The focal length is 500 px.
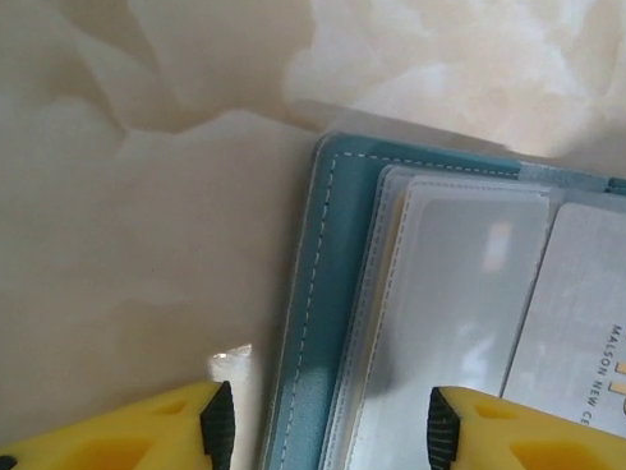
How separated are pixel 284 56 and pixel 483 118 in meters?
0.053

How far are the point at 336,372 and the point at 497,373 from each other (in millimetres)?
50

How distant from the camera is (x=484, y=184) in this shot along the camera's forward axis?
0.104 meters

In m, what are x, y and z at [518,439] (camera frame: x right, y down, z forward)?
(0.029, 0.029, 0.069)

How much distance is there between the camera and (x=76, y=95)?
0.235 ft

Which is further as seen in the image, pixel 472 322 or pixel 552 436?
pixel 472 322

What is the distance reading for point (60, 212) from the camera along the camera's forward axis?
0.246 feet

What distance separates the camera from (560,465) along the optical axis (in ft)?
0.229

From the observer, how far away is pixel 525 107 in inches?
4.76

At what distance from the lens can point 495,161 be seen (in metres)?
0.115

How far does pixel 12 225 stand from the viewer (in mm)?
72

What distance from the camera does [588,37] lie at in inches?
4.95

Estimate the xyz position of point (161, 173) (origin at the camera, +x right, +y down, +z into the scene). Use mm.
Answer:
(-24, -10, 81)

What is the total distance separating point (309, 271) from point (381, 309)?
0.015 metres

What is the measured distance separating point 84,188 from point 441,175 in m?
0.063

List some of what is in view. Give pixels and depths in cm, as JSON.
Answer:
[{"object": "silver VIP credit card", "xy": [617, 310], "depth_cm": 12.1}]

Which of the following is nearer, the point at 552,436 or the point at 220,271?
the point at 552,436
